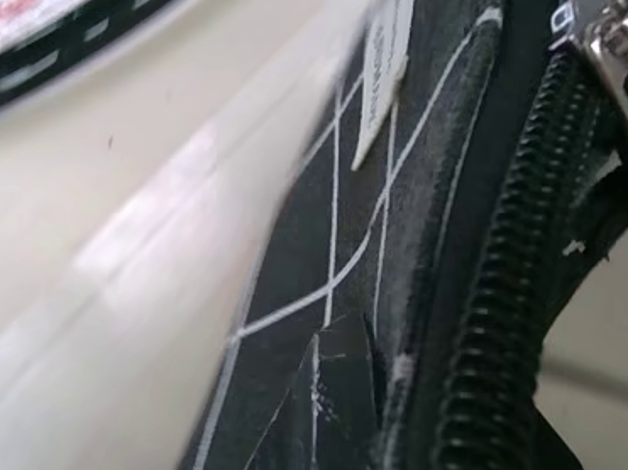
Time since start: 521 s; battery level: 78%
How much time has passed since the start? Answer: 521 s have passed since the start.
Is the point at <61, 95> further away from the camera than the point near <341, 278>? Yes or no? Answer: Yes.
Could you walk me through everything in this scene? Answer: This is a blurry close-up of dark fabric with pale stitching lines, a black zipper running down the right side and a small white tag near the top. A smooth cream-coloured surface fills much of the left side. A bit of shiny metal shows in the upper right corner.
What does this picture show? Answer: It shows a close-up of a dark fabric item with light stitching and a chunky zipper, partly hidden by a pale, smooth object.
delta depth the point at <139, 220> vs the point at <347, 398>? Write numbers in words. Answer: One hundred thirty-six millimetres.
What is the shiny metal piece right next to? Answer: It is next to the top of the black zipper's teeth.
